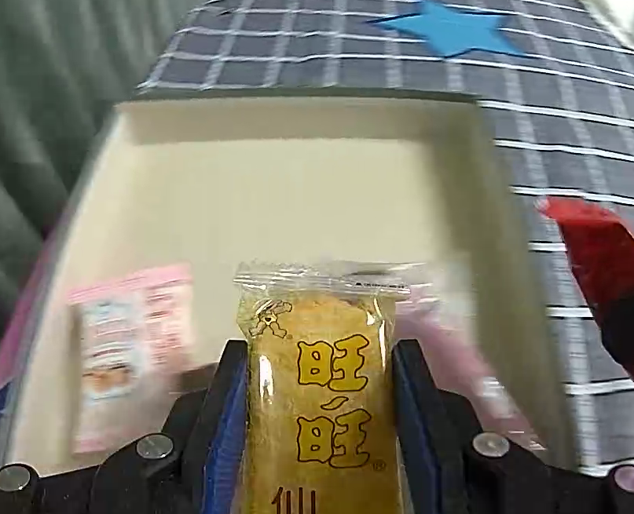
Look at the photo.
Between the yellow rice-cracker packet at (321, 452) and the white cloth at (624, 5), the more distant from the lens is the white cloth.
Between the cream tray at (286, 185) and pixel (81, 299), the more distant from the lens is the cream tray at (286, 185).
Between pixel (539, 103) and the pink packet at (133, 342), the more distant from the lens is pixel (539, 103).
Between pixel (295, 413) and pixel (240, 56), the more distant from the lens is pixel (240, 56).
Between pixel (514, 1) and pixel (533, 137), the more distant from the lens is pixel (514, 1).
